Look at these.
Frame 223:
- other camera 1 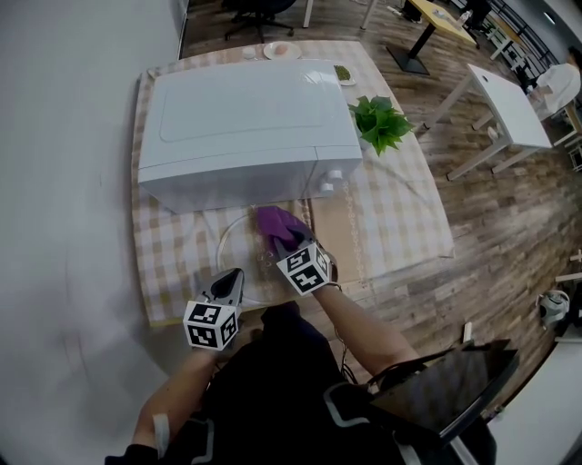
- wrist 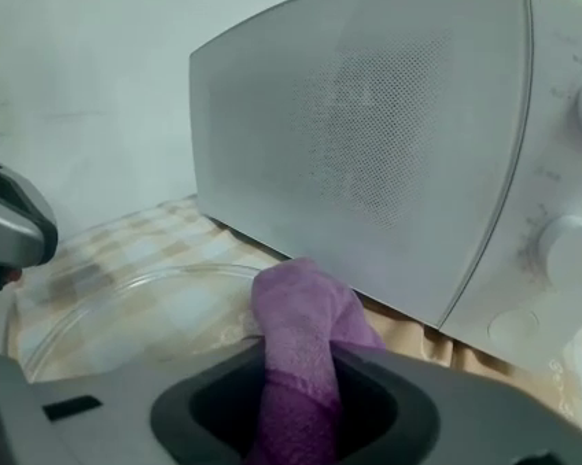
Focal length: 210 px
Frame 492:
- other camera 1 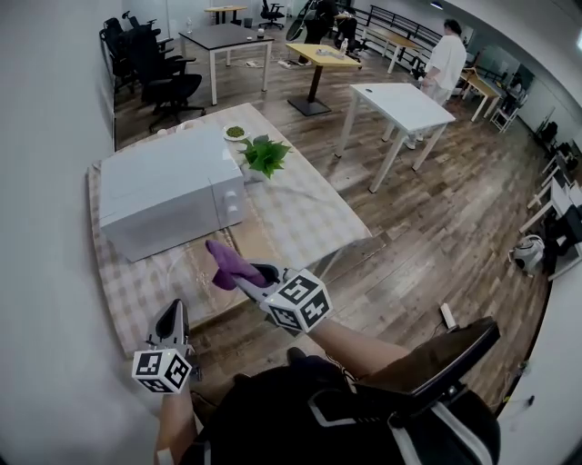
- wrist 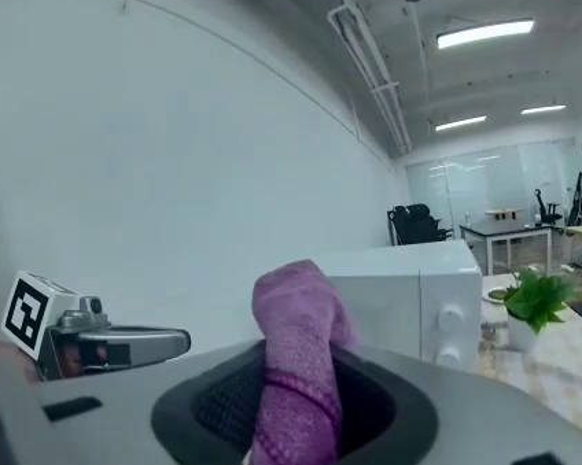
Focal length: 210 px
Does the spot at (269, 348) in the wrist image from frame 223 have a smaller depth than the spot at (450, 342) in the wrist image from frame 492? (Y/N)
Y
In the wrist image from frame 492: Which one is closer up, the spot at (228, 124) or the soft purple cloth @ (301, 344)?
The soft purple cloth @ (301, 344)
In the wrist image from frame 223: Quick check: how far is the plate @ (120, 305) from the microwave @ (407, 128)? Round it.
About 27 cm
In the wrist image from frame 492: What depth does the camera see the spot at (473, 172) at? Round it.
About 379 cm
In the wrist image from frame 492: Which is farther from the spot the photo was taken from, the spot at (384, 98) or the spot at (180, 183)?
The spot at (384, 98)
